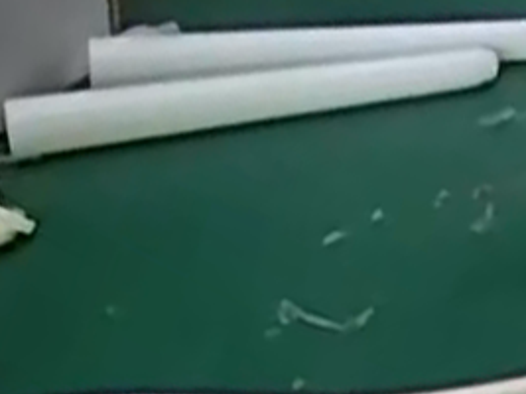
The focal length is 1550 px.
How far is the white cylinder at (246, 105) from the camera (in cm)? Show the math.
Endpoints: (6, 130), (499, 67)
True size ~ 15.3 cm
Size in pixels = sqrt((499 - 6)**2 + (130 - 67)**2) = 497 px
Depth = focal length * true size / size in pixels = 1550 * 15.3 / 497 = 47.7 cm
